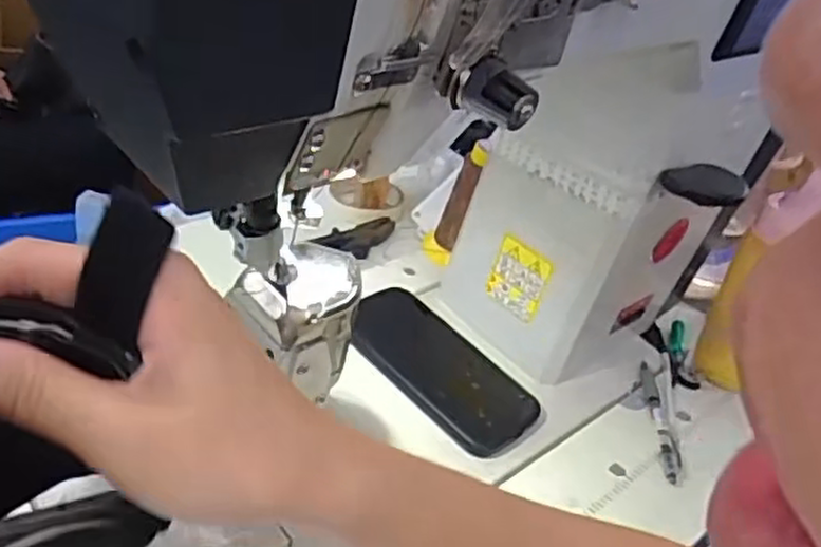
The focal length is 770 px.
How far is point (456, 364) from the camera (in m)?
0.610
